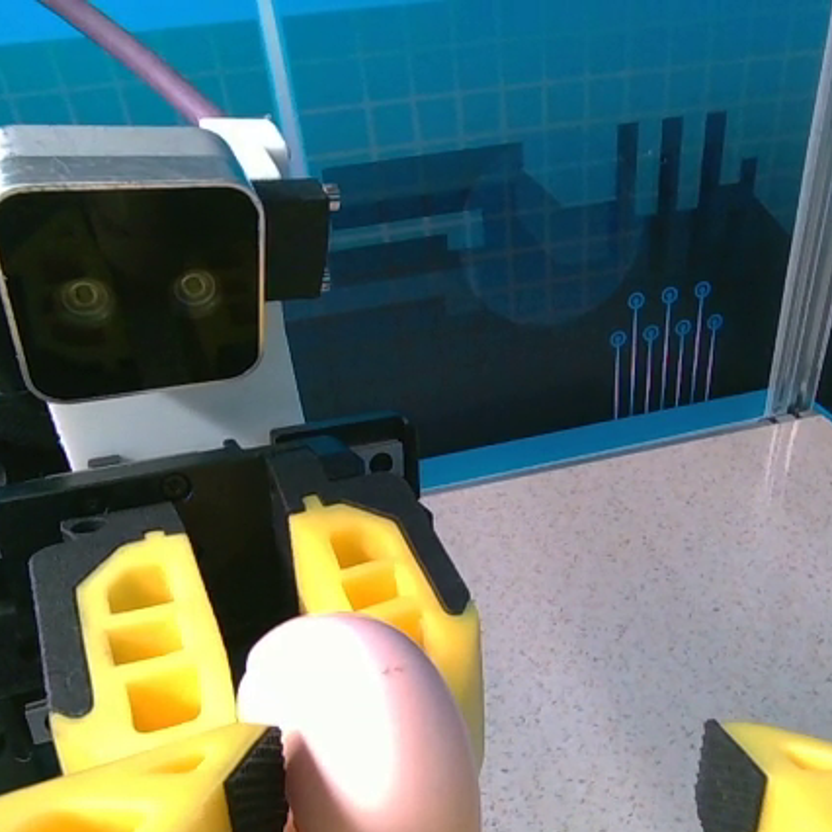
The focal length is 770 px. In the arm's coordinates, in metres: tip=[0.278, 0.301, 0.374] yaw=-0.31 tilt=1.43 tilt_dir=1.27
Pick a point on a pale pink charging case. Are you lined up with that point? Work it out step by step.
Pale pink charging case: pixel (372, 782)
Where the gripper would land if lowered vertically: (492, 761)
Gap right in the picture ~ -0.014 m
Gap up in the picture ~ -0.005 m
Picture right, in the arm's axes = (cos(yaw), sin(yaw)) = (cos(-0.31), sin(-0.31)) = (0.952, -0.305)
Picture up, in the arm's axes = (-sin(yaw), cos(yaw)) = (0.305, 0.952)
Move = gap right * picture right + gap up * picture up = -0.014 * (0.952, -0.305) + (-0.005) * (0.305, 0.952) = (-0.015, 0.000) m
Target = tip + move = (0.278, 0.301) + (-0.015, 0.000) = (0.263, 0.301) m
Length of the move = sqrt((-0.015)**2 + 0.000**2) = 0.015 m
Lined up (within 0.02 m)? 0.015 < 0.02, so yes
